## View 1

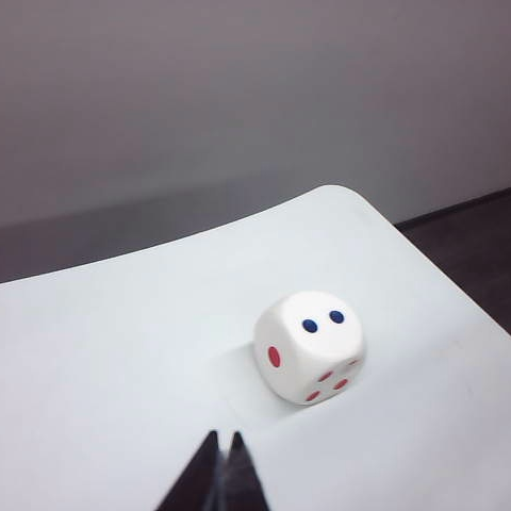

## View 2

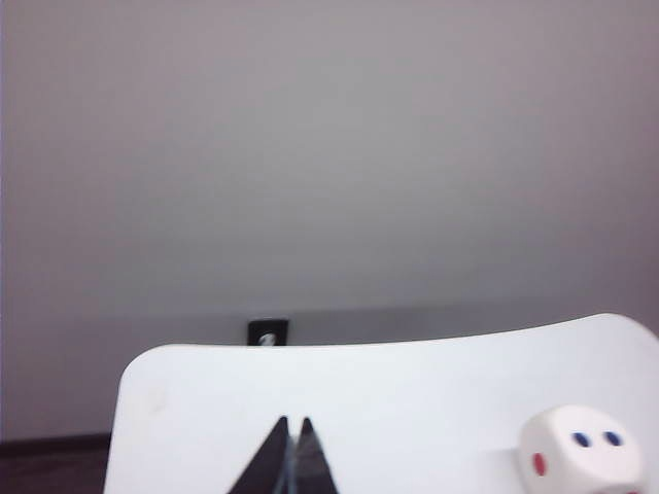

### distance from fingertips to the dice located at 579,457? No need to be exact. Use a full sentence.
Measured from the fingertips, the dice located at 579,457 is 40 cm away.

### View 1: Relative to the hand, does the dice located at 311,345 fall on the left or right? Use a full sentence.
Relative to the gripper, the dice located at 311,345 is on the right.

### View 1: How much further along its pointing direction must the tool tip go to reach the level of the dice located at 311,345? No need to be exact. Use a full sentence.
The forward distance from the fingertips along the gripper's axis to the dice located at 311,345 is 27 cm.

